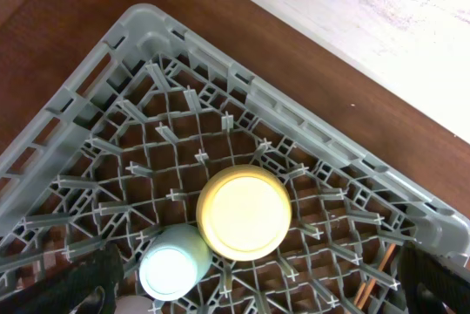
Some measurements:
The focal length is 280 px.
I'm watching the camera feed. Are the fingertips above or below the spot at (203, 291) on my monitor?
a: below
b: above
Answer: b
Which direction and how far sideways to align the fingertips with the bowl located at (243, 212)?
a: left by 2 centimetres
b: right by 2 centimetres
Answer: a
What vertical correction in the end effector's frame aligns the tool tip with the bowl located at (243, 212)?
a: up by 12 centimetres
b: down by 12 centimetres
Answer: b
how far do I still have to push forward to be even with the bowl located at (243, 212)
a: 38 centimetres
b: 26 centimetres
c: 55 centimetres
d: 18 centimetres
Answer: d
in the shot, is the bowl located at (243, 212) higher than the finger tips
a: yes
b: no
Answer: a
